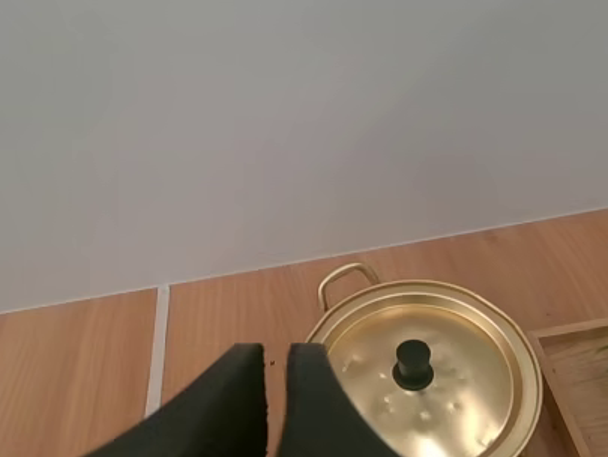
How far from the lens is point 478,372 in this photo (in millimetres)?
399

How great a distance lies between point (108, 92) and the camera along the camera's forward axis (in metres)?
0.460

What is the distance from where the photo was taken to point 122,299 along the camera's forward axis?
23.85 inches

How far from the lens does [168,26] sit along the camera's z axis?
42.8cm

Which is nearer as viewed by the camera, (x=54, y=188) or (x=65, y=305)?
(x=54, y=188)

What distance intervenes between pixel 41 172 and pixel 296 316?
0.256 metres

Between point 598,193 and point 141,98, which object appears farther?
point 598,193

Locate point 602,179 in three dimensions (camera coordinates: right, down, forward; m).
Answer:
(0.299, -0.049, 0.567)

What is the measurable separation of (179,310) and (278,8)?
0.306 m

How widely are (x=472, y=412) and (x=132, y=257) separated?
1.158 ft

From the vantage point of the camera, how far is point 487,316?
1.409ft

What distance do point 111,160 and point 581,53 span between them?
40.4cm

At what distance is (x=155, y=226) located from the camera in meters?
0.555

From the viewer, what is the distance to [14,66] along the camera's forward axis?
1.438 feet

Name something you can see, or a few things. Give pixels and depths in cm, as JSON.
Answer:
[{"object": "pot", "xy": [428, 381], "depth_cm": 39.4}]

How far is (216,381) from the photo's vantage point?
10.0 centimetres

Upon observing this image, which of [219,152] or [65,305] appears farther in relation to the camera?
[65,305]

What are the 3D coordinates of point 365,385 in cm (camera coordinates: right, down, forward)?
(4.3, 10.9, 40.7)
